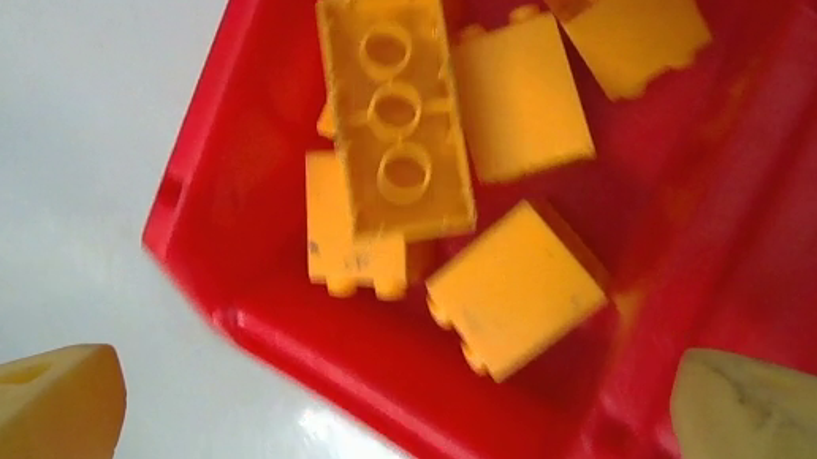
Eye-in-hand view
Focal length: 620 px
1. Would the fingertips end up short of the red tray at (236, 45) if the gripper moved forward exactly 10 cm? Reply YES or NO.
NO
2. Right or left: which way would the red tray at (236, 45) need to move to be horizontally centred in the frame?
right
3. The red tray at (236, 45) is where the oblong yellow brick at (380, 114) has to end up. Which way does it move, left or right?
left
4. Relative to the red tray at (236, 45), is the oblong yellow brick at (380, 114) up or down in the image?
down
